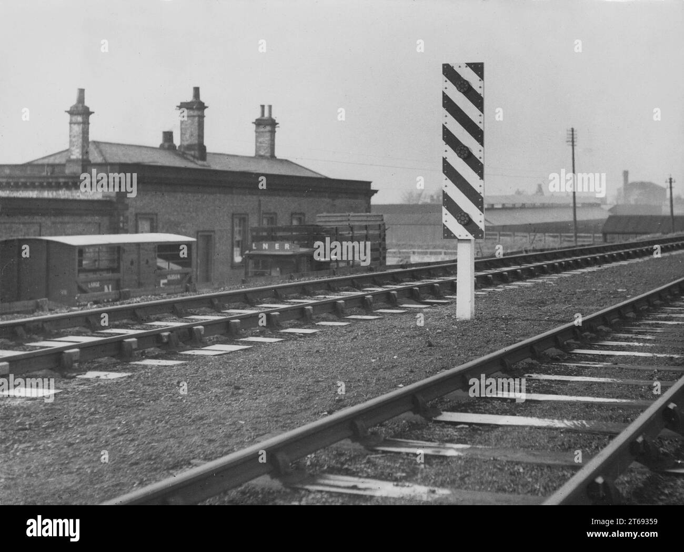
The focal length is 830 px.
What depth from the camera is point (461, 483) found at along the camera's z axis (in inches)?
181

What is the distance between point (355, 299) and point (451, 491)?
9.05 meters

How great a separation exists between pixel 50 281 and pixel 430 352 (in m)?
13.4

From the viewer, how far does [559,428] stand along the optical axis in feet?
19.3

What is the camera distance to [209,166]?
1345 inches

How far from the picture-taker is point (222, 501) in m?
4.26

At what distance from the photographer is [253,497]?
4.35 metres

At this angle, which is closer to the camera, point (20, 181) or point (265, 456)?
point (265, 456)

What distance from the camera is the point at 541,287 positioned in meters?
17.5

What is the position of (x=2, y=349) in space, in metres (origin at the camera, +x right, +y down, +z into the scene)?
(-3.83, 0.83, 9.41)

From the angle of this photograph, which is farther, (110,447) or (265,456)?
(110,447)

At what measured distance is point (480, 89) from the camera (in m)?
11.5

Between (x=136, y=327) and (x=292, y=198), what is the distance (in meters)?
25.6

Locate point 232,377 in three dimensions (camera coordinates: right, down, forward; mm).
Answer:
(-1043, 965, 7922)

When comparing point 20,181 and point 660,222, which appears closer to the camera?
point 20,181

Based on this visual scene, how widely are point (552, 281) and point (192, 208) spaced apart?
15.9 meters

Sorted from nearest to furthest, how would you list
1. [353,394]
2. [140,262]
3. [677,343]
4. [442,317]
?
[353,394] < [677,343] < [442,317] < [140,262]

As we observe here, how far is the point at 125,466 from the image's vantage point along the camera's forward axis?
16.8ft

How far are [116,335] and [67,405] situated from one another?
3439 millimetres

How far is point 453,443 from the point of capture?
545 centimetres

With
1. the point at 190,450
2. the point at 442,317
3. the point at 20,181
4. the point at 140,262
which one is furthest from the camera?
the point at 20,181

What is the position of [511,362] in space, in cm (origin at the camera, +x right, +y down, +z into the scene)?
(164, 84, 805)

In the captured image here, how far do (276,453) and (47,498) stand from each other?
4.15ft
